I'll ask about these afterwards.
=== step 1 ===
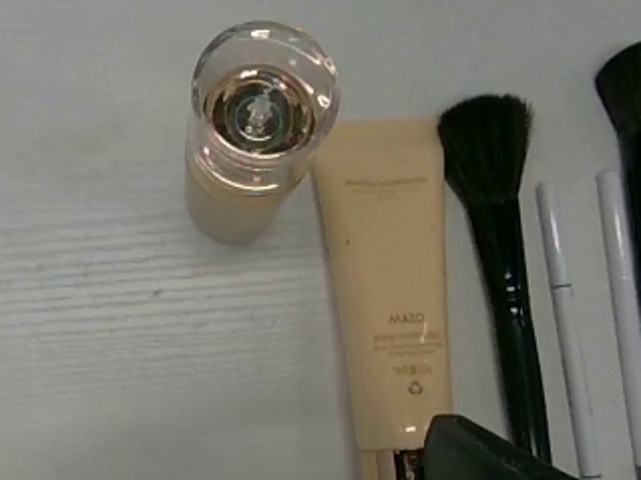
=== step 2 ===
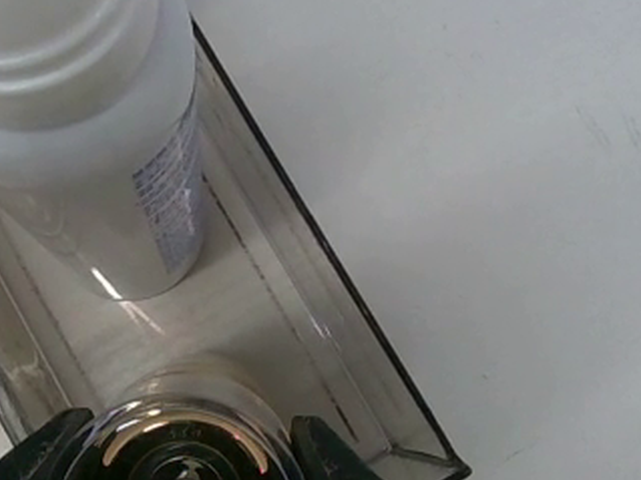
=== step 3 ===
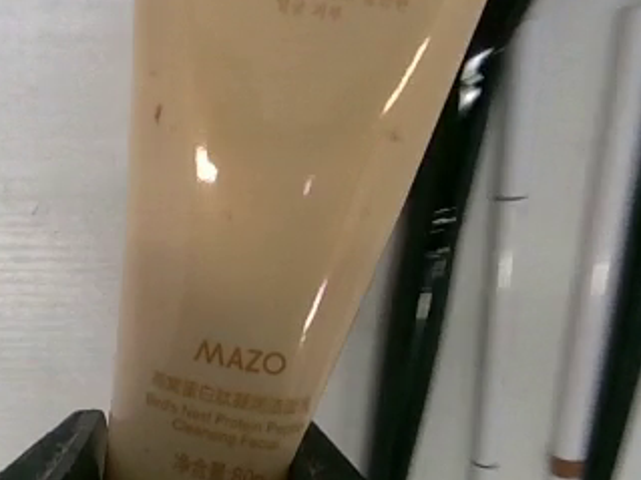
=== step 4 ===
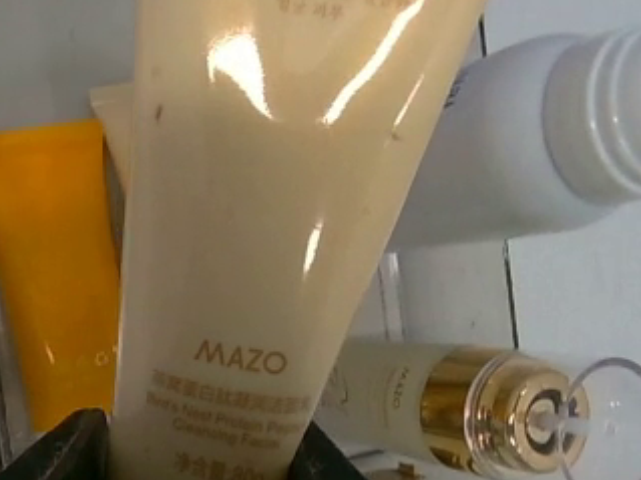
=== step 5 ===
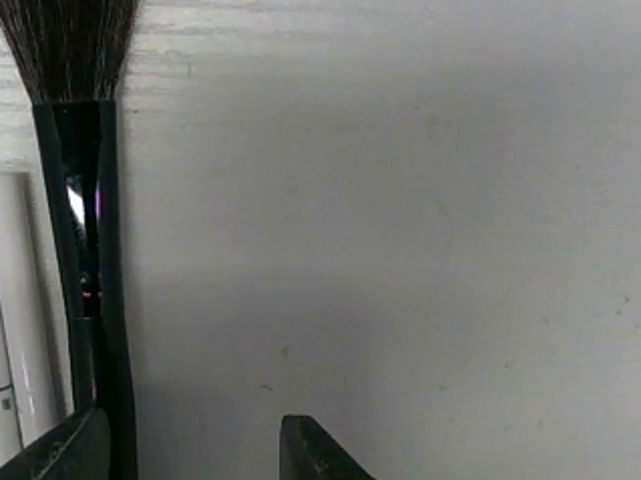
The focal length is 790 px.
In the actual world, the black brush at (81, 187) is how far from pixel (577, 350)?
107mm

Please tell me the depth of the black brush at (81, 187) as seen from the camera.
146mm

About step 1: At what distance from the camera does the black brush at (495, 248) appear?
306mm

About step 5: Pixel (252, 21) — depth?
152mm

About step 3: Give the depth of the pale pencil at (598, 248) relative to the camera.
205mm

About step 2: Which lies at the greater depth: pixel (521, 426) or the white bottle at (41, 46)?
Pixel (521, 426)

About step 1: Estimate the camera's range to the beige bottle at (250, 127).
198mm

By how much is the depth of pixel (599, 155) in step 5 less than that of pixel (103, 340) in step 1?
115mm

